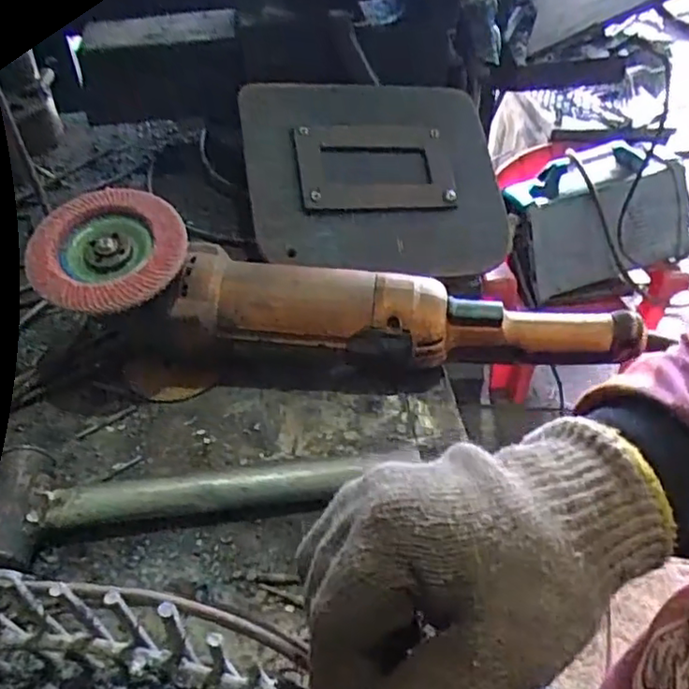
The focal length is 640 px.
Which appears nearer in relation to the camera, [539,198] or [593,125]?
[539,198]

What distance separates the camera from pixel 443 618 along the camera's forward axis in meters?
0.210

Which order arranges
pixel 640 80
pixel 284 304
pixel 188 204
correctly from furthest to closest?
pixel 640 80 > pixel 188 204 > pixel 284 304

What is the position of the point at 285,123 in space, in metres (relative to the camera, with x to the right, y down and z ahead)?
(-0.049, -0.181, 0.525)

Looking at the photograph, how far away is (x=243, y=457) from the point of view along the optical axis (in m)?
0.404

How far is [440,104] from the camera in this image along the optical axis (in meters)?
0.575

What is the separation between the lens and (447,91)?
58.2 cm

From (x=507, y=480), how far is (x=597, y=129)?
157.6 centimetres

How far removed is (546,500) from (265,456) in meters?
0.219

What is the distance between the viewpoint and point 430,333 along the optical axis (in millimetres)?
409

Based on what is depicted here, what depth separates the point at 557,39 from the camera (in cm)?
107.2

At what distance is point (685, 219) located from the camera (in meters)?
1.433

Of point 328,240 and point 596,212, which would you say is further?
point 596,212

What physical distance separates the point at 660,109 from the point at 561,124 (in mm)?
287

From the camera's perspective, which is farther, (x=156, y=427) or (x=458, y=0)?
(x=458, y=0)

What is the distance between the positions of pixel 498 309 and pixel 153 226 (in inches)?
8.94

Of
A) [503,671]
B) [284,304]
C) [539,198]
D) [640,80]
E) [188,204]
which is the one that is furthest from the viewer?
[640,80]

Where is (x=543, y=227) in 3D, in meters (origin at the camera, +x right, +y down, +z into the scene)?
(0.432, -0.253, 1.396)

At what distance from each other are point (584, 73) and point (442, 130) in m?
0.814

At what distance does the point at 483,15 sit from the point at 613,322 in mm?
319

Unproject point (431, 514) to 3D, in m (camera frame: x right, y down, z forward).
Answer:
(0.029, 0.056, 0.213)

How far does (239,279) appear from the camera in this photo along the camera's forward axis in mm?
416

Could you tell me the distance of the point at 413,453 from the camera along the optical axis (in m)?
0.379
